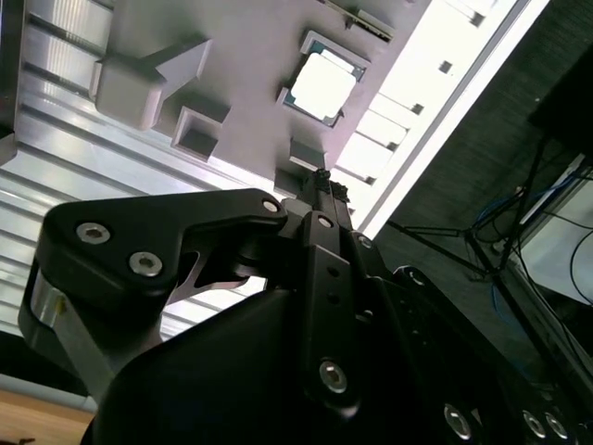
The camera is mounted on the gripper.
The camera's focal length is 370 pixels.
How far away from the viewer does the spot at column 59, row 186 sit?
0.38 meters
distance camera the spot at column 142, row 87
0.18 meters
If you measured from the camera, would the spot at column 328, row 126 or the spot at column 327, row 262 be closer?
the spot at column 327, row 262
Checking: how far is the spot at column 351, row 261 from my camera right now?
0.12 meters
